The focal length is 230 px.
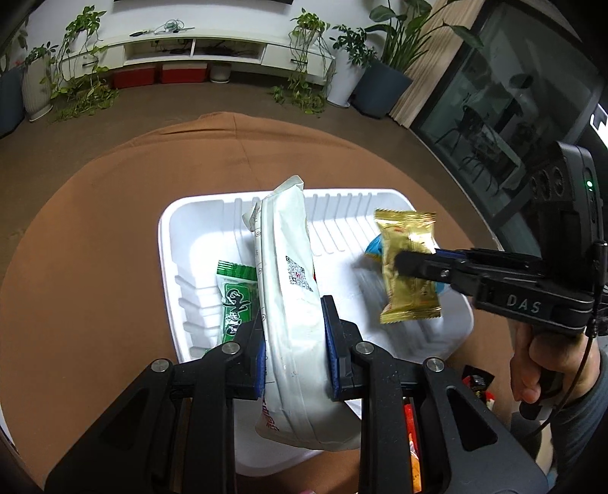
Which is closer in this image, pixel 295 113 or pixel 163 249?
pixel 163 249

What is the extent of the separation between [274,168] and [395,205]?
155mm

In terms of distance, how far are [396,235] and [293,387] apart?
0.479ft

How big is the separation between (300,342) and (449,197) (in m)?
2.066

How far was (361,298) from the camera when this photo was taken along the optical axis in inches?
8.43

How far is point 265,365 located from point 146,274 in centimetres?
12.9

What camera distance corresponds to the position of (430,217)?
0.590 ft

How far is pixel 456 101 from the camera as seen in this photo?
1.735 m

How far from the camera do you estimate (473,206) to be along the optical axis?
1.849 m

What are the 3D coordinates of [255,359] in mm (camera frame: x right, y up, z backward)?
(-16, -42, -79)

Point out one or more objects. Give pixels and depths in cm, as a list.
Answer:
- long white snack bag [285,266]: 10.8 cm
- green packet [236,293]: 16.2 cm
- blue packet [374,247]: 20.9 cm
- gold snack packet [408,296]: 17.4 cm
- white ribbed tray [341,213]: 24.6 cm

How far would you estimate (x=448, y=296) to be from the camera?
8.28 inches

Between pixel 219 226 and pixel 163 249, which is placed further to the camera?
pixel 219 226

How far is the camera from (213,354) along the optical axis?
7.7 centimetres

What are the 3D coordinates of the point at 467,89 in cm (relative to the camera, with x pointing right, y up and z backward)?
(182.1, 168.5, -155.1)

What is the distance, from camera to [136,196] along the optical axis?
18.5 cm

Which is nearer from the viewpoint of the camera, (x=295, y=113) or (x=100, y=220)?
(x=100, y=220)

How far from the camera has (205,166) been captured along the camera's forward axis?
0.235 m
